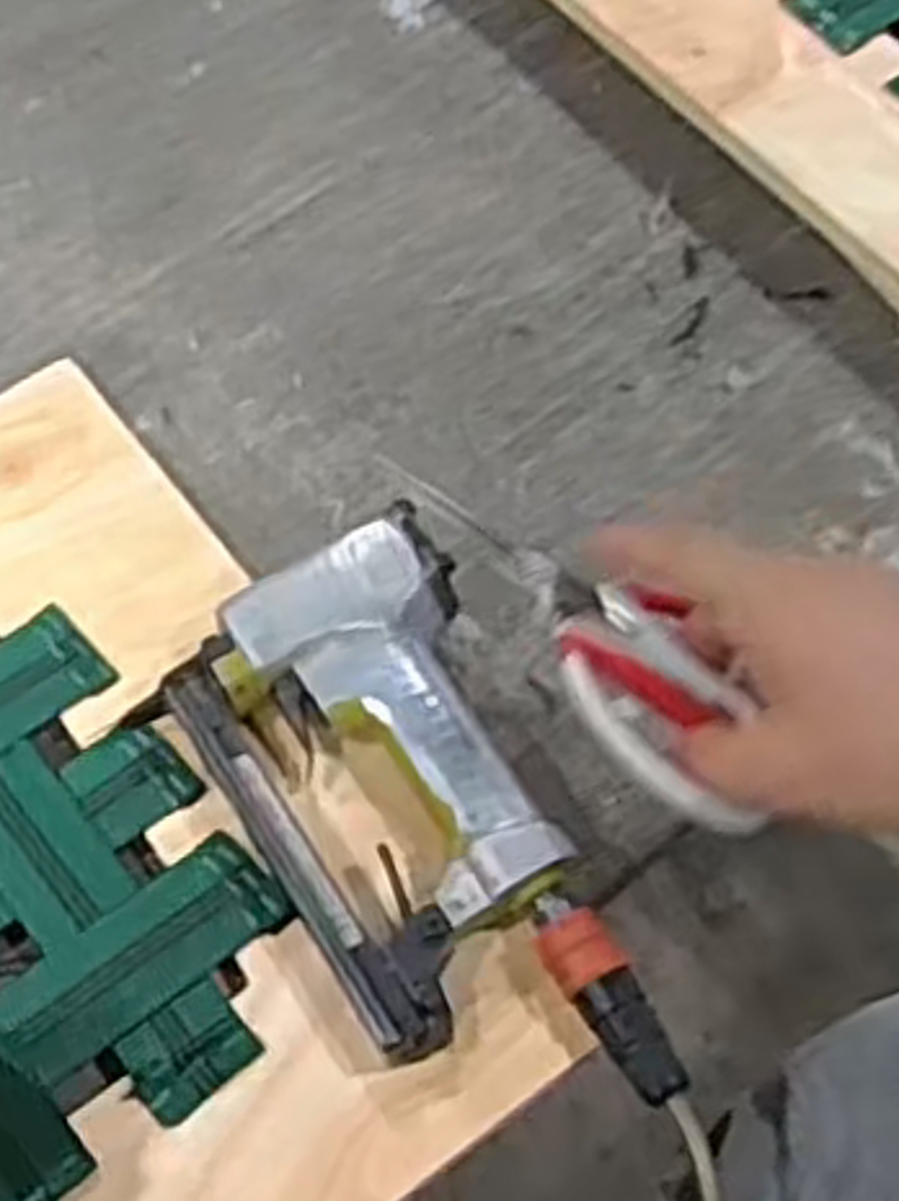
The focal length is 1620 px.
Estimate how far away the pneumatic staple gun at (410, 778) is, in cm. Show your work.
Edges: (368, 522), (684, 1124)
True span ≈ 26.0 cm
Span in the image = sqrt((684 - 368)^2 + (1124 - 522)^2) = 680 px
Distance = focal length * true span / span in the image = 1620 * 26.0 / 680 = 61.9 cm
